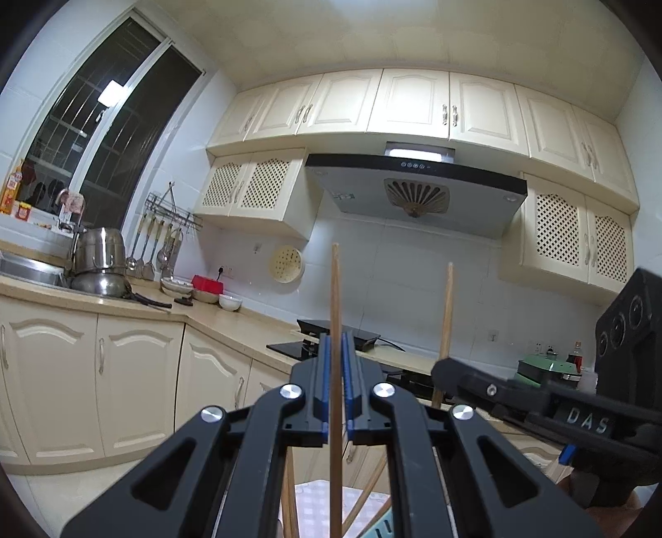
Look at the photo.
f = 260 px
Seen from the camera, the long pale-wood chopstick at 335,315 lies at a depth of 0.132m.
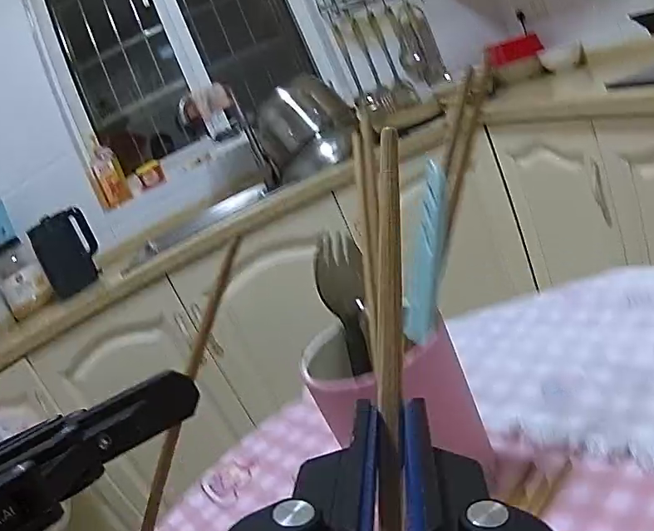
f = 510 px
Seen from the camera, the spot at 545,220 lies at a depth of 1.188m.
